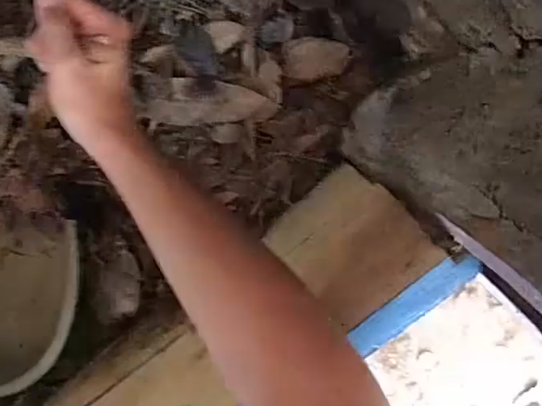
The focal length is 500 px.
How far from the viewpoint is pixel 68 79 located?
324 millimetres

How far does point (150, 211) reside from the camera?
1.098ft

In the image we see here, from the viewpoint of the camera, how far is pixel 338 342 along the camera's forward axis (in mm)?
304

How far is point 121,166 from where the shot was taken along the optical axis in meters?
0.340

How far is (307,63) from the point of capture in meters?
0.614

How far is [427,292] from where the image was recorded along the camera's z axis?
350 mm
